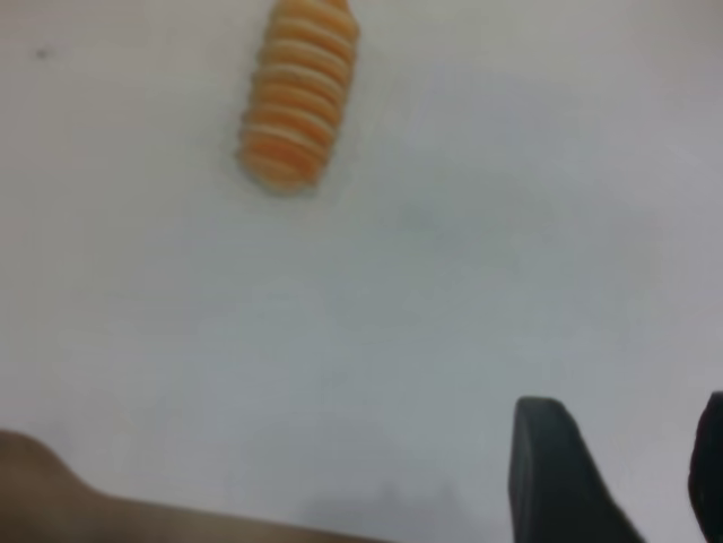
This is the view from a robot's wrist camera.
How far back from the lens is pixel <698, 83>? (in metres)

0.532

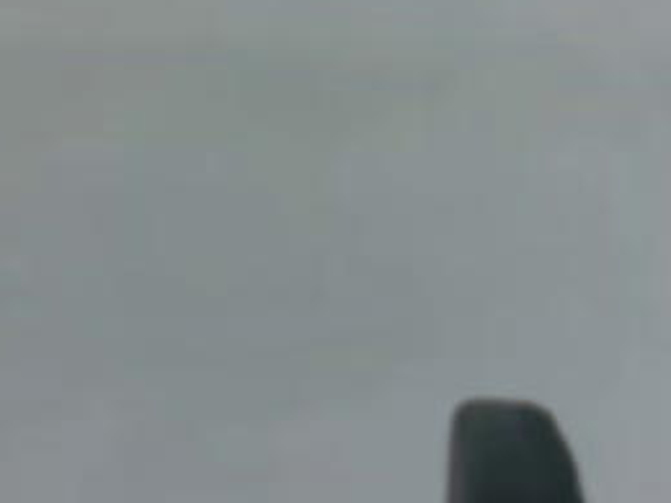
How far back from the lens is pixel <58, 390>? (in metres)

0.441

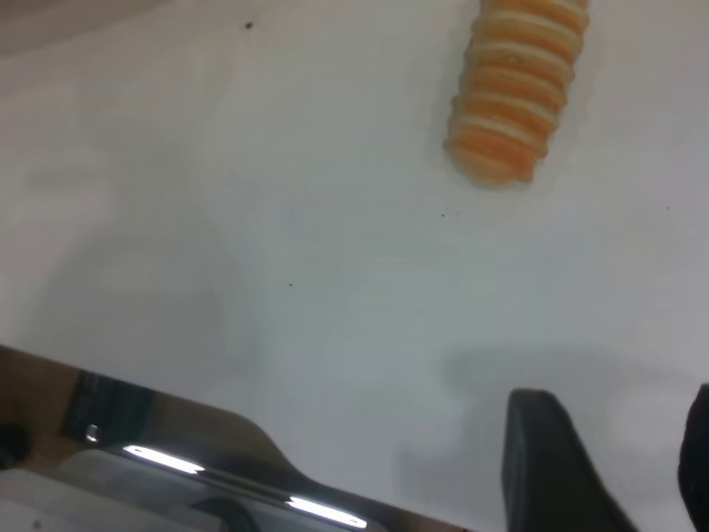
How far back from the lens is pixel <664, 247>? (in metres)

0.400

